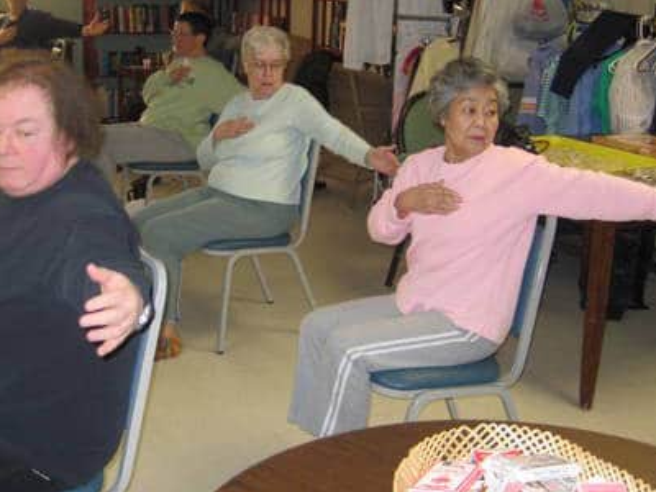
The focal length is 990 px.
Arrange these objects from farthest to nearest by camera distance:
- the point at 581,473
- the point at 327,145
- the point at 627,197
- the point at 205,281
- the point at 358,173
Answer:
the point at 358,173 > the point at 205,281 > the point at 327,145 > the point at 627,197 > the point at 581,473

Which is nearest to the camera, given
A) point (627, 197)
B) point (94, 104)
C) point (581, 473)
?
point (581, 473)

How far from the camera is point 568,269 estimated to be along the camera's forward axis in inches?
190

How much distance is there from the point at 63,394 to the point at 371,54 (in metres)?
4.56

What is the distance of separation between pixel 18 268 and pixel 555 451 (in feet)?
3.00

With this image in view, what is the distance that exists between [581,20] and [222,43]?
3.34m

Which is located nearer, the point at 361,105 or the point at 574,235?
the point at 574,235

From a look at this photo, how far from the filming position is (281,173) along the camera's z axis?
3.49 metres

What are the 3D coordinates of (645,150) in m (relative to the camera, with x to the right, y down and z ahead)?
(1.16, -0.35, 3.65)

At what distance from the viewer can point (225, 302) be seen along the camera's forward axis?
3.55m

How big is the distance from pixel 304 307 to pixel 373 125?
2.13 metres

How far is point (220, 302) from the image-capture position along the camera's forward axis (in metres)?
4.17

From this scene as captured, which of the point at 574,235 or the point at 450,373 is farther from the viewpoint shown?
the point at 574,235

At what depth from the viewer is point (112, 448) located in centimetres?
177

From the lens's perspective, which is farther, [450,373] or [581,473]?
[450,373]

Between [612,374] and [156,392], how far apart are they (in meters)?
1.61

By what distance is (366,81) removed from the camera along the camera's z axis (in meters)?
5.98

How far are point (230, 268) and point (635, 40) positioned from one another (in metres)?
2.23

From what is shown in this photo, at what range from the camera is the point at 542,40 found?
511cm

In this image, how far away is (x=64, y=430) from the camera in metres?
1.69

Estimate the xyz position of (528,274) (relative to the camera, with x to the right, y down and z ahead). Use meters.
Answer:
(0.48, 0.07, 2.37)

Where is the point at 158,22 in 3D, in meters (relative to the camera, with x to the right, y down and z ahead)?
(-1.52, -2.01, 8.74)

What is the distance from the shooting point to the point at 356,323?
7.86ft
